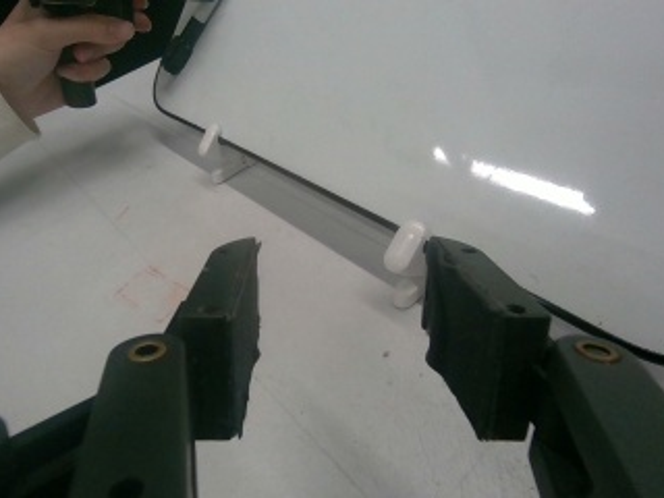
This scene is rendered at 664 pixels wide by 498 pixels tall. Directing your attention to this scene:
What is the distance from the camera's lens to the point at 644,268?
0.467 ft

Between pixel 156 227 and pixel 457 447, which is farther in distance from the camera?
pixel 156 227

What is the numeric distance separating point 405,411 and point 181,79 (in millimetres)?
291

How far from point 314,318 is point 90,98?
27.5 centimetres

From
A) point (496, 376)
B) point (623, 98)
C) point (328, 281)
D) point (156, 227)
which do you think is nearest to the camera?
point (496, 376)

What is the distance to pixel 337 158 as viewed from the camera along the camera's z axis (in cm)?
22.6

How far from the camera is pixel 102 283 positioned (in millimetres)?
255

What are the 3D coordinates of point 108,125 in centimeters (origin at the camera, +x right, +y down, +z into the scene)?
(-21.7, -12.0, 42.3)

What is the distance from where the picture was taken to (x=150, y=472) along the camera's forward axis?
4.8 centimetres

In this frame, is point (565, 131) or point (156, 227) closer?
point (565, 131)

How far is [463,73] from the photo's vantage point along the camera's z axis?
0.191 metres

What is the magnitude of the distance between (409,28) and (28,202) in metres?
0.314

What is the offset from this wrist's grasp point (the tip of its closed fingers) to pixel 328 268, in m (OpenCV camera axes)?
(-0.003, 0.004, 0.120)

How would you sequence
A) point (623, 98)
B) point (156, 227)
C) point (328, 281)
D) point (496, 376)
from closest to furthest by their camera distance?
point (496, 376)
point (623, 98)
point (328, 281)
point (156, 227)

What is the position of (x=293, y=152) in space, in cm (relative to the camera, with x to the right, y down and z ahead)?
(-2.1, -5.3, 24.7)

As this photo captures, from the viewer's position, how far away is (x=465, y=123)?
0.614ft

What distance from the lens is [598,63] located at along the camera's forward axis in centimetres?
16.0

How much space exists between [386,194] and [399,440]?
102 mm

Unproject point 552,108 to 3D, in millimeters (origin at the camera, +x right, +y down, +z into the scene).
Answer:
(79, -50, 167)

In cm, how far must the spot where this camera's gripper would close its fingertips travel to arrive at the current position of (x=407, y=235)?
8.0

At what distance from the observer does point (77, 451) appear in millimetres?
61

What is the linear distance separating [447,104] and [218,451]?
168 millimetres

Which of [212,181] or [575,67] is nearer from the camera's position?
[575,67]

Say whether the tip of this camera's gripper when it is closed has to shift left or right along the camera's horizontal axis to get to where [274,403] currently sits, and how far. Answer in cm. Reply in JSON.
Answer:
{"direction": "left", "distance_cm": 2.5}

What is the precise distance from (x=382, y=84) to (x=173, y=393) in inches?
7.50

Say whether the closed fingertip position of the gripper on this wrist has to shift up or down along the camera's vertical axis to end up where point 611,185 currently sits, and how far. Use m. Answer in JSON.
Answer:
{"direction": "up", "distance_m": 0.027}

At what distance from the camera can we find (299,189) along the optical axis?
288 mm
